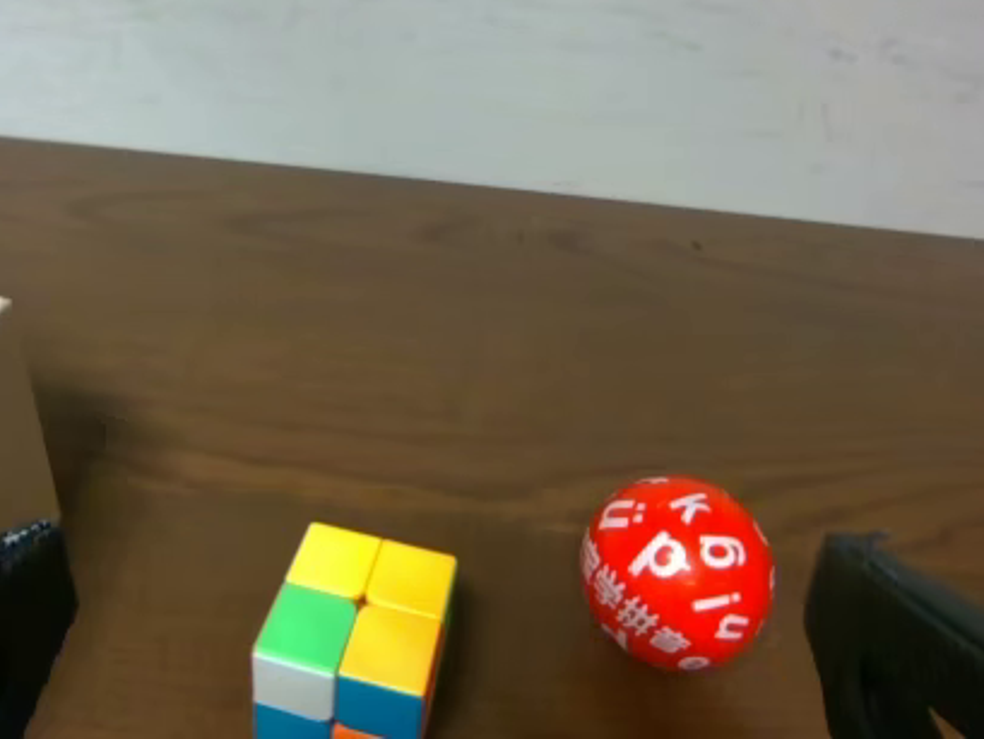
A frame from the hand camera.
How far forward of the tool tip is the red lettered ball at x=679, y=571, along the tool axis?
11.4 centimetres
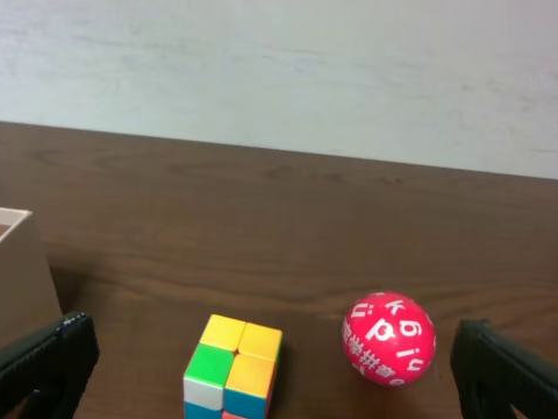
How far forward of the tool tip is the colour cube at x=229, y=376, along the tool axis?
8.2 centimetres
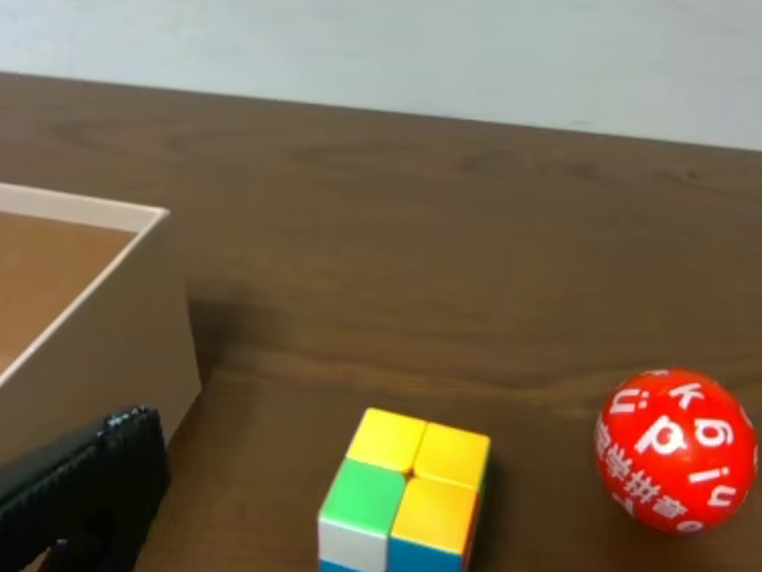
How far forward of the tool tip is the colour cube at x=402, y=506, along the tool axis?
8.6 centimetres
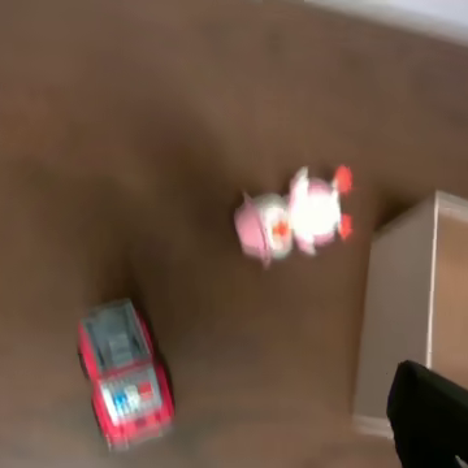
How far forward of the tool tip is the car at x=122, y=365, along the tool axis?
15.7 centimetres
